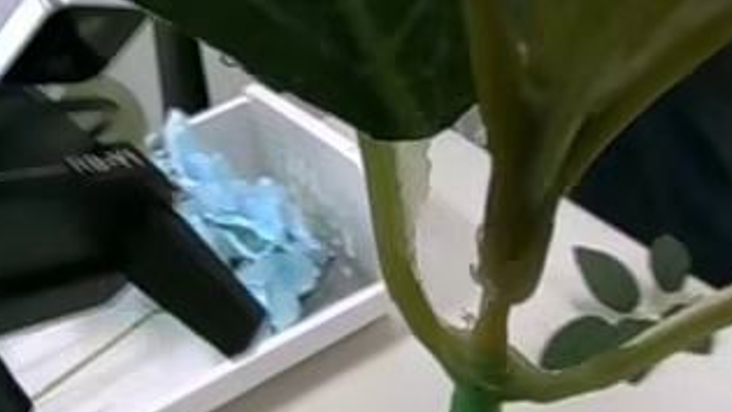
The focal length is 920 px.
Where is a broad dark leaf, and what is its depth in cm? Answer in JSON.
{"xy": [607, 280], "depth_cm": 63.7}
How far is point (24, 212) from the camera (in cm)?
28.8
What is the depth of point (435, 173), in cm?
87.9
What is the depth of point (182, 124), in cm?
81.8
